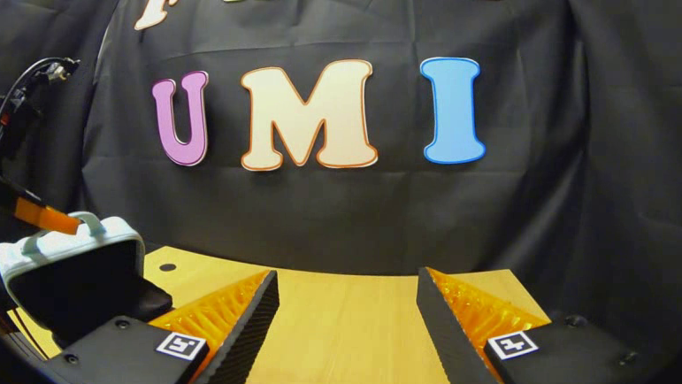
For this image, determine the depth of point <311, 229>. (in m) It's roughly 0.811 meters from the lens.
Less than 0.4 meters from the camera: is that where point <517, 177> is? No.
Camera distance of point <371, 306>, in m? Somewhere near 0.641 meters.
